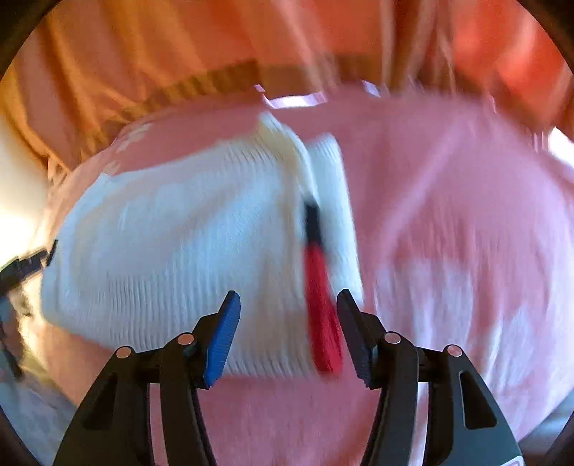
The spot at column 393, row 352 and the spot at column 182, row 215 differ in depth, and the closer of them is the spot at column 393, row 352.
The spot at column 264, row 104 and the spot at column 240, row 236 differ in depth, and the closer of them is the spot at column 240, row 236.
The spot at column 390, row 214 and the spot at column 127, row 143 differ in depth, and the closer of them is the spot at column 390, row 214.
